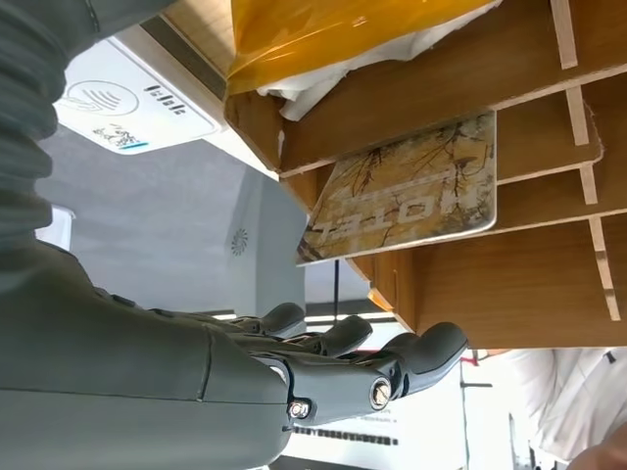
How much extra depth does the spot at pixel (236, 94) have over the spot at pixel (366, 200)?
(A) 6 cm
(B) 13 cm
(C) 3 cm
(C) 3 cm

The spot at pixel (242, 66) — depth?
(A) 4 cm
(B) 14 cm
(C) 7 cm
(B) 14 cm

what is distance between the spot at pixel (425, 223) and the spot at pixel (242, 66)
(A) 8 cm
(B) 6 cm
(A) 8 cm

